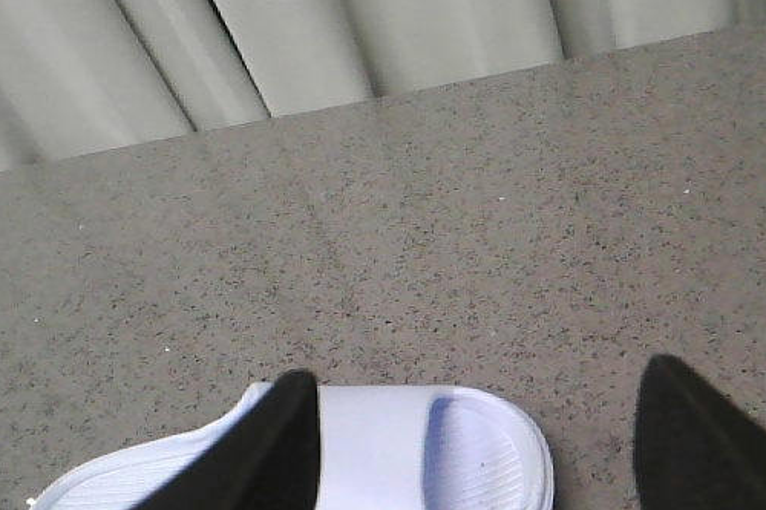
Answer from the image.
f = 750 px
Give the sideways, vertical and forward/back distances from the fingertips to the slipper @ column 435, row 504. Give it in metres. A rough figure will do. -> 0.02 metres to the left, 0.14 metres down and 0.14 metres forward
